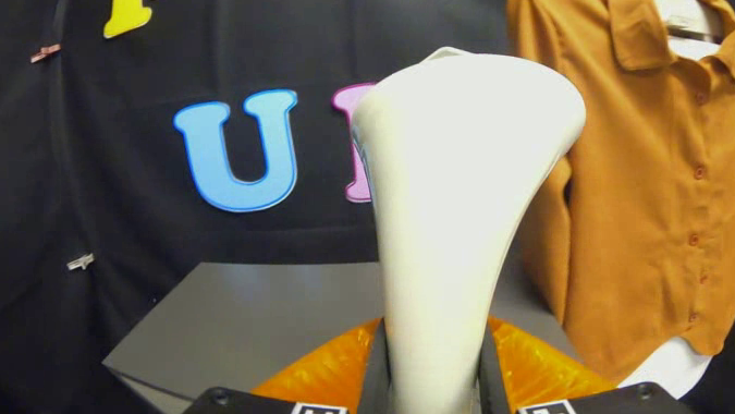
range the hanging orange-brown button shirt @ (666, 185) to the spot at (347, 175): 684 mm
